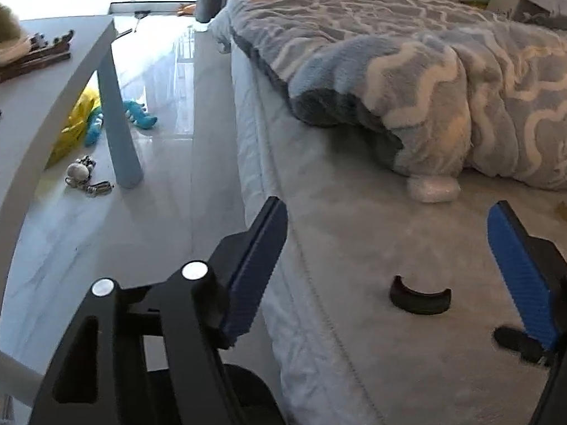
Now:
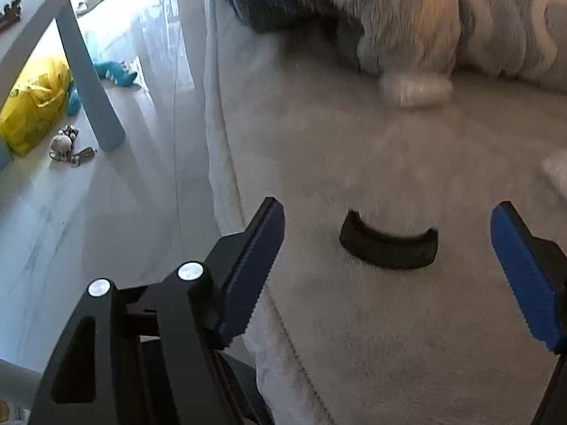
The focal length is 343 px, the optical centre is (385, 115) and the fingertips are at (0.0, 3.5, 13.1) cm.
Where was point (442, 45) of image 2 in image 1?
[455, 158]
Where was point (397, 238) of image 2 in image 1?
[424, 294]
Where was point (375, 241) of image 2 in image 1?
[409, 296]
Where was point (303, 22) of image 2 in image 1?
[346, 123]
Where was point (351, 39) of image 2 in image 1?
[389, 149]
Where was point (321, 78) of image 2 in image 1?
[363, 174]
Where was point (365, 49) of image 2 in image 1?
[401, 161]
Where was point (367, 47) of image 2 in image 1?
[404, 159]
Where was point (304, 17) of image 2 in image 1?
[352, 125]
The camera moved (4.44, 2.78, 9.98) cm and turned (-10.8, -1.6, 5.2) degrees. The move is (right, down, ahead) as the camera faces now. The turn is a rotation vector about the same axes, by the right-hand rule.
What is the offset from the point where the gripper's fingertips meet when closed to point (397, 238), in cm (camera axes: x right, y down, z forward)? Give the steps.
In image 1: (424, 294)
Lens distortion: too large to triangulate
Estimated depth ≈ 18.5 cm
Right of the camera ≈ 0.7 cm
Down from the camera ≈ 6.9 cm
Offset = (right, down, depth) - fingertips = (0.7, 6.9, 18.5) - (0.0, 3.5, 13.1) = (0.7, 3.4, 5.4) cm
Is that point where the fingertips would close? no
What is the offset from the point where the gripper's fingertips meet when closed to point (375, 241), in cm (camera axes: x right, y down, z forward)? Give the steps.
In image 1: (409, 296)
Lens distortion: too large to triangulate
Estimated depth ≈ 17.9 cm
Right of the camera ≈ -0.5 cm
Down from the camera ≈ 6.9 cm
Offset = (right, down, depth) - fingertips = (-0.5, 6.9, 17.9) - (0.0, 3.5, 13.1) = (-0.5, 3.4, 4.8) cm
Is that point where the fingertips would close? no
